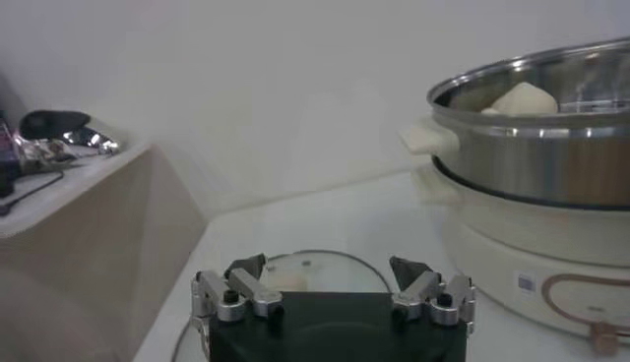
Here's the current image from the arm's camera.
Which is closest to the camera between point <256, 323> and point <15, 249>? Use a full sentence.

Between point <256, 323> and point <15, 249>, the lens is nearest to point <256, 323>.

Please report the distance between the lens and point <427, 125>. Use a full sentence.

In camera coordinates, point <427, 125> has a depth of 34.6 centimetres.

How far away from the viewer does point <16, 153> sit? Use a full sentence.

Point <16, 153> has a depth from the camera of 65.8 centimetres.

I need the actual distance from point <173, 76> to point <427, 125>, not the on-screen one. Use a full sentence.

The actual distance between point <173, 76> and point <427, 125> is close to 51.8 centimetres.

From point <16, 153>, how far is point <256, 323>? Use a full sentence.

The distance from point <16, 153> to point <256, 323> is 79.2 centimetres.

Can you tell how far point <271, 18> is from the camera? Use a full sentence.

Point <271, 18> appears at a camera distance of 59.2 centimetres.

